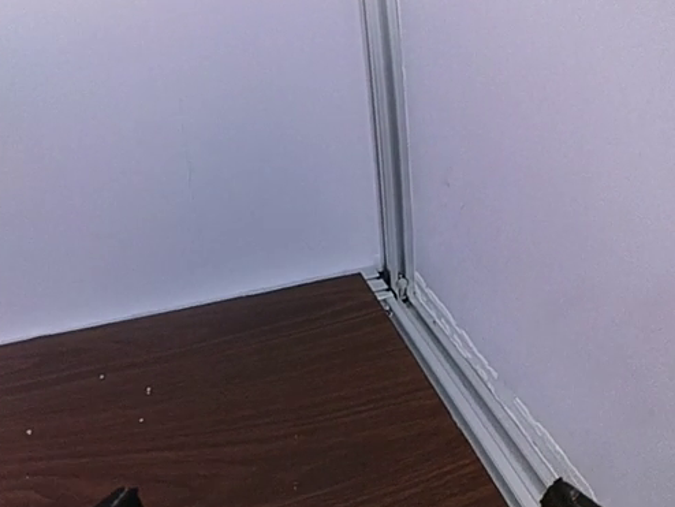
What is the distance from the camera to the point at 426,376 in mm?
338

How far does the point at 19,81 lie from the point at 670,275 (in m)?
0.540

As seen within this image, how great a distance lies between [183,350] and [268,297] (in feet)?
0.356

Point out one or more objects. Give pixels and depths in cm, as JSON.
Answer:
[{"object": "metal rail", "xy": [474, 394], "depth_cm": 31.4}]

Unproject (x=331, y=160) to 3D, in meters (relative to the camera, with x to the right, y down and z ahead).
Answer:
(-0.006, -0.097, 0.478)

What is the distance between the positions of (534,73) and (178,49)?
32.8 cm

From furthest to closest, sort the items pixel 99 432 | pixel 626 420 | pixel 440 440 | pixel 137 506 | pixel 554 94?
1. pixel 99 432
2. pixel 440 440
3. pixel 554 94
4. pixel 626 420
5. pixel 137 506

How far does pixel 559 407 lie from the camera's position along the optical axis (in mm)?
260

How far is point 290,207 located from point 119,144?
19.0 cm

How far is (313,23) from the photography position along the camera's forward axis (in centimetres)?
42.3

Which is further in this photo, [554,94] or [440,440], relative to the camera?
[440,440]

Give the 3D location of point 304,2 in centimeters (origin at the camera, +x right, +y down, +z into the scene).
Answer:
(-3.3, -24.9, 41.3)

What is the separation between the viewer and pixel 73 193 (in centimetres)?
42.3

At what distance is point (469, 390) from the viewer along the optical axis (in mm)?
318

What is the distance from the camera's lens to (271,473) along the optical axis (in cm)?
26.6

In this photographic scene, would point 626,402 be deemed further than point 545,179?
No

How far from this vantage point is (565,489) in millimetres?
81

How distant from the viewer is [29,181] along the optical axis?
0.407 m
